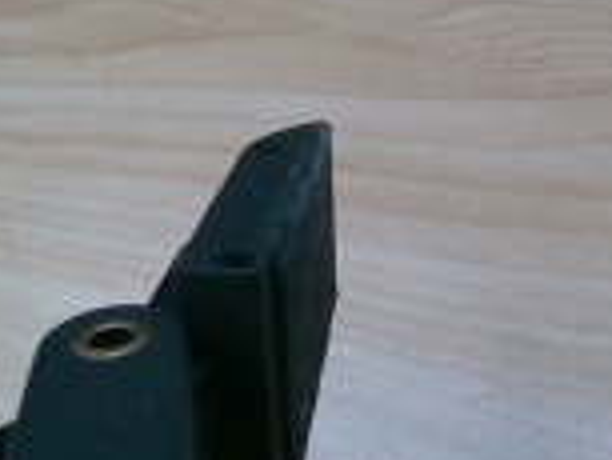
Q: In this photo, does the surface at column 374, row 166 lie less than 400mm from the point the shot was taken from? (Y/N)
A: Y
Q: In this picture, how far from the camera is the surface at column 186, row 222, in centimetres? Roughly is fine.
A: 18cm.
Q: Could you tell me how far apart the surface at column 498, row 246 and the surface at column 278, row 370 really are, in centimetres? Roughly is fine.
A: About 10cm, straight-line.
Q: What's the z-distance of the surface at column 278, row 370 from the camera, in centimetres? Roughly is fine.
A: Its depth is about 8cm.
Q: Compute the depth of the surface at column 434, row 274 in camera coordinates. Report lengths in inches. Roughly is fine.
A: 7in from the camera.
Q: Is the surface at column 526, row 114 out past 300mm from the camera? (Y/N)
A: N
